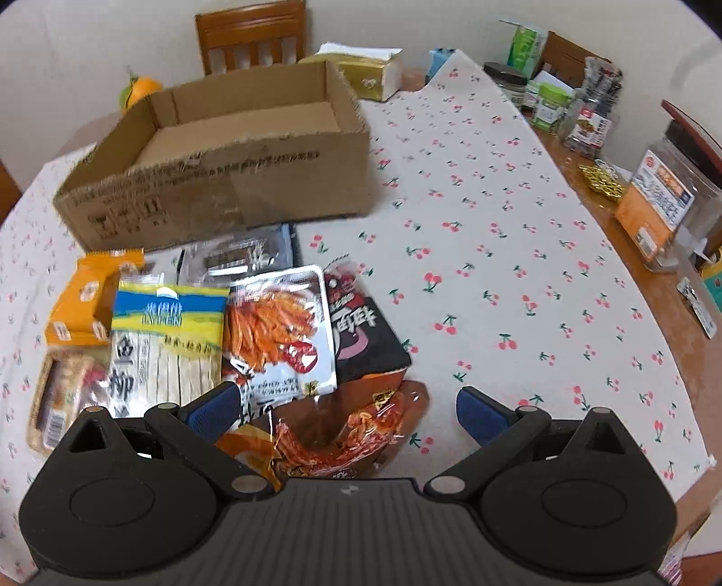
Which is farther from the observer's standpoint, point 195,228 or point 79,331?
point 195,228

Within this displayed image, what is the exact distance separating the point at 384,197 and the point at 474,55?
128.8cm

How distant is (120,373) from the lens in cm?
14.1

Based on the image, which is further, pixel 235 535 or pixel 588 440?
pixel 588 440

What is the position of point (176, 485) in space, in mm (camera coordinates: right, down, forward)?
(-32, 33, 50)

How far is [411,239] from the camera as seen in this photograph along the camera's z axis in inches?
9.81

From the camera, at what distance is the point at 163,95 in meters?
0.320

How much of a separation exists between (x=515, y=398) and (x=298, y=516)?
17.1cm

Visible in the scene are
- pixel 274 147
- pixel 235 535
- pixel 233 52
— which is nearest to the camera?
pixel 235 535

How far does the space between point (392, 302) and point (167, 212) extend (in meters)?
0.176

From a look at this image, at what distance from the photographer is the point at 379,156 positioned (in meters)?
0.317

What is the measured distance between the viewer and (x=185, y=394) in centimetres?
14.8

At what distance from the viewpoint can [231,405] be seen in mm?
121

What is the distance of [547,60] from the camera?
92.9 centimetres

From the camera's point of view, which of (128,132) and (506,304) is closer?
(506,304)

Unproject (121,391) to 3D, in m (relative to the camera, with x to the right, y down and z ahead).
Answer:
(-0.115, 0.041, 0.137)

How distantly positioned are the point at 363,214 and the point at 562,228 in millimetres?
192

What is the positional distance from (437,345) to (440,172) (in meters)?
0.192

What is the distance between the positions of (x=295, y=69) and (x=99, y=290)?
346mm

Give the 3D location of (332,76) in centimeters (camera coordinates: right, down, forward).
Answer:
(-2.0, -27.4, 32.7)

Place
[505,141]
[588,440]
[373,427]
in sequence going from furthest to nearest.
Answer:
[505,141] → [373,427] → [588,440]

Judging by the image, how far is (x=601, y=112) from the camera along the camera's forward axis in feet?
0.990

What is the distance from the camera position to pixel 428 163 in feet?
1.029
